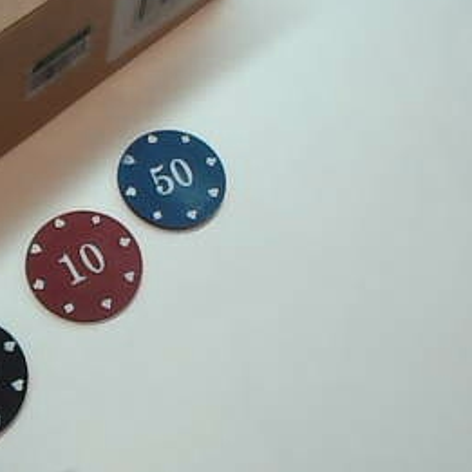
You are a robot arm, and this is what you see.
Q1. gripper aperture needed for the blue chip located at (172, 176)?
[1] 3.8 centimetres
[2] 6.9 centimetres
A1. 1

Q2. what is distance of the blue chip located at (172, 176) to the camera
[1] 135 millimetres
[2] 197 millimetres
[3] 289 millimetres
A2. 3

